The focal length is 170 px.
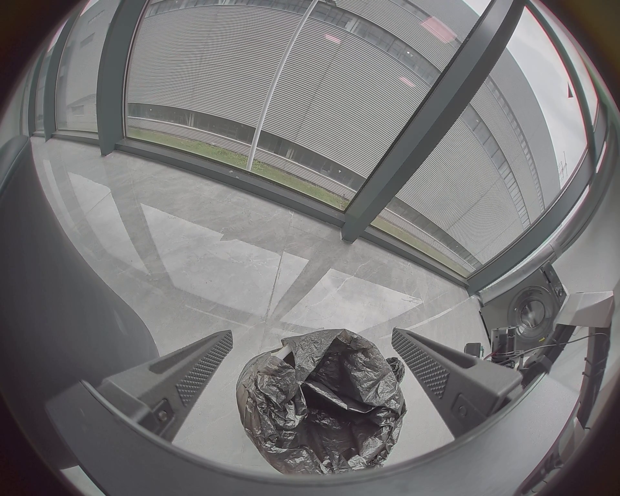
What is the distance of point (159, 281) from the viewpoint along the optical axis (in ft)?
1.180

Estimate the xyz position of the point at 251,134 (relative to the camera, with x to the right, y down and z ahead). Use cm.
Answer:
(-25.5, -49.4, 61.6)

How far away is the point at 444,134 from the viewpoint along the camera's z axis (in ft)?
1.333

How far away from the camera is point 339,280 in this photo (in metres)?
0.648

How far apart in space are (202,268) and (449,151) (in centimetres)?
109.1

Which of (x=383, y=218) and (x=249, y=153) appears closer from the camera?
(x=249, y=153)

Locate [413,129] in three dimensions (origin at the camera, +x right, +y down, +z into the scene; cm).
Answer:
(39.2, -44.7, 48.5)

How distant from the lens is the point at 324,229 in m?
0.808

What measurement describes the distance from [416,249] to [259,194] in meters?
1.050

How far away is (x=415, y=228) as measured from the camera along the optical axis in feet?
2.971

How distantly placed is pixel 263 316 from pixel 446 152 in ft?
3.251

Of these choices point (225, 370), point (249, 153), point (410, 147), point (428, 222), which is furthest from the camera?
point (428, 222)

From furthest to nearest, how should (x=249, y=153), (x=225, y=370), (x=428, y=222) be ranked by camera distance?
1. (x=428, y=222)
2. (x=249, y=153)
3. (x=225, y=370)

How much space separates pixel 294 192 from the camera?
2.649ft

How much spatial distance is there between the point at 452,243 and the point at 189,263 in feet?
4.819

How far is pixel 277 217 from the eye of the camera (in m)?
0.719

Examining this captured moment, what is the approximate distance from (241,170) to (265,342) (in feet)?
2.435

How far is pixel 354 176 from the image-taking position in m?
0.731

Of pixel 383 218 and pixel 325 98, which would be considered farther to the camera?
pixel 383 218

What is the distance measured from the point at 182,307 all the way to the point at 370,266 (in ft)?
2.510

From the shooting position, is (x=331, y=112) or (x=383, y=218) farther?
(x=383, y=218)

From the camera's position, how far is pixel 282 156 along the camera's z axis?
27.12 inches

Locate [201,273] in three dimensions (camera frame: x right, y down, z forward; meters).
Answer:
(-0.318, 0.072, 0.436)
